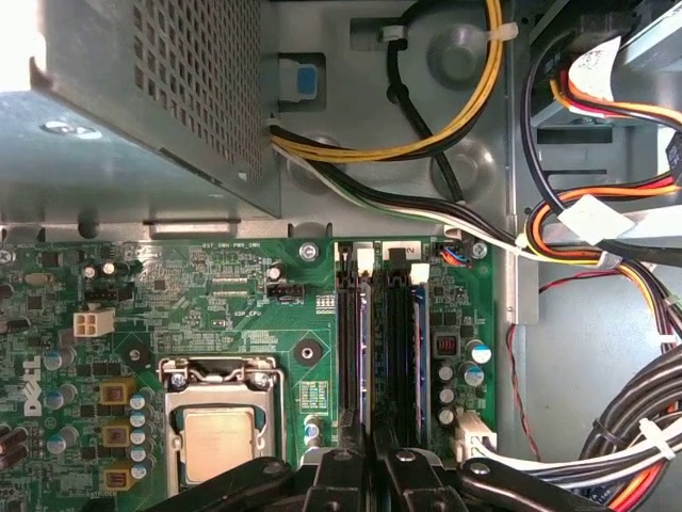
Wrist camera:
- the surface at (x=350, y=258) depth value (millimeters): 168
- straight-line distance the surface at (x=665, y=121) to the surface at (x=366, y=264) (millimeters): 100
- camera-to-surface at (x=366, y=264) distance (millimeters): 163
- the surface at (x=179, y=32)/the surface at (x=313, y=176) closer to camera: surface at (x=179, y=32)
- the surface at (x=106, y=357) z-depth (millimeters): 182
